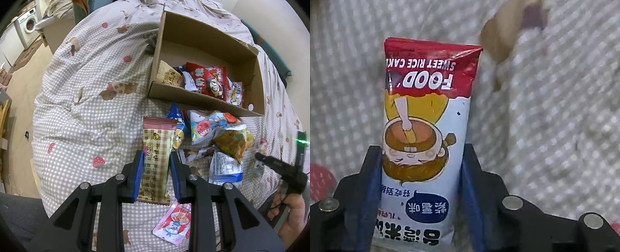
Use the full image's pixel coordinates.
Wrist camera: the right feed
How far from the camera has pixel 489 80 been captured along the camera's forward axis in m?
0.129

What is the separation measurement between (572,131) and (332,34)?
0.147 m

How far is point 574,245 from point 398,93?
0.085m

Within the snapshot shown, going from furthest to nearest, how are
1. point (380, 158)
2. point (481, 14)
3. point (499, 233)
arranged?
point (481, 14) > point (380, 158) > point (499, 233)

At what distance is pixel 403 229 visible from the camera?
0.366 feet

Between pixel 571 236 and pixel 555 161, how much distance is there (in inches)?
2.54

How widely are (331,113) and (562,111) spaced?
0.413ft

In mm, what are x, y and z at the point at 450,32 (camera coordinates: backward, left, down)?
(-132, 7, -47)

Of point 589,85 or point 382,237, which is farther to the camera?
point 589,85

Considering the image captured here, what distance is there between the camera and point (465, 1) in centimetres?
13.1

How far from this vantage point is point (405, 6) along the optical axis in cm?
13.6

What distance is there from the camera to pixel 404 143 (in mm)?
105

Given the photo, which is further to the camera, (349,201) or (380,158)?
(380,158)

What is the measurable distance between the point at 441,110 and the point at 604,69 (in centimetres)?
9.6

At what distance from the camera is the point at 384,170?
4.24 inches

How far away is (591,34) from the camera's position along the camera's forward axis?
135 millimetres

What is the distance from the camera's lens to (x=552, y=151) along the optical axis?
138 mm

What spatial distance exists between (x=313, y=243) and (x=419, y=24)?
115mm

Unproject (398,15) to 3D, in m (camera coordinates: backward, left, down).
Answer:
(-0.137, 0.036, -0.060)

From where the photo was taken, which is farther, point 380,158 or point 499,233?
point 380,158

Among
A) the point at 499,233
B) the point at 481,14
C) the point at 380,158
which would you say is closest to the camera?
the point at 499,233

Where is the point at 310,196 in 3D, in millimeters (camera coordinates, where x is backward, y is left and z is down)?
(-137, 88, 45)

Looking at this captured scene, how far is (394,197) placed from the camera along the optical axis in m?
0.108
